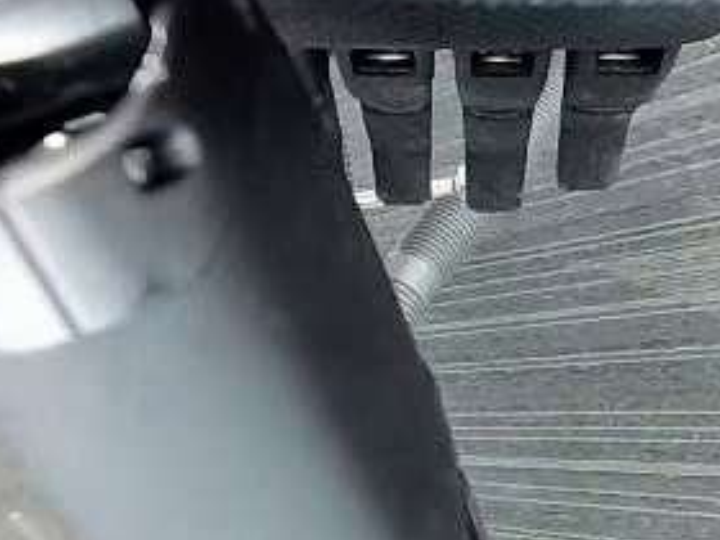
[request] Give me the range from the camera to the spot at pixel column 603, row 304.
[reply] Around 71.4 centimeters
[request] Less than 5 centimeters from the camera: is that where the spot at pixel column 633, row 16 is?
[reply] No
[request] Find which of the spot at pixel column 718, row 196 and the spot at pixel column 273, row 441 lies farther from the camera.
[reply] The spot at pixel column 718, row 196
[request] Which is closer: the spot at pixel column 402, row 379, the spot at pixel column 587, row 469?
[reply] The spot at pixel column 402, row 379
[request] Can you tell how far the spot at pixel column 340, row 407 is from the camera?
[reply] Around 6.5 centimeters
